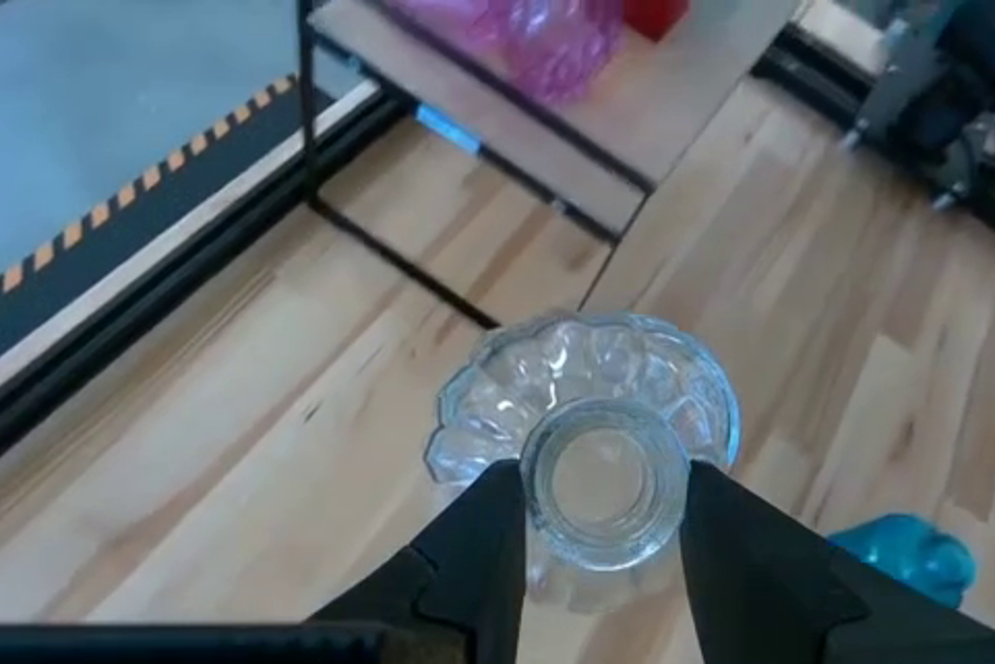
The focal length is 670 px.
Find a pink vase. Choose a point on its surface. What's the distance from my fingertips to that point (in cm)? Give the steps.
Where the fingertips would meet: pixel (612, 495), depth ≈ 11.0 cm
Pink vase: pixel (557, 32), depth ≈ 31.2 cm
Forward = object depth − fingertip depth = 31.2 − 11.0 = 20.2 cm
Right of the fingertips ≈ -0.7 cm
Down from the fingertips ≈ -18.1 cm
Total distance = √(forward² + right² + down²) = √(20.2² + (-0.7)² + (-18.1)²) = 27.1 cm
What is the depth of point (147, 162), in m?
1.409
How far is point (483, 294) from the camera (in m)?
0.471
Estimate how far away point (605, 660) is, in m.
0.387
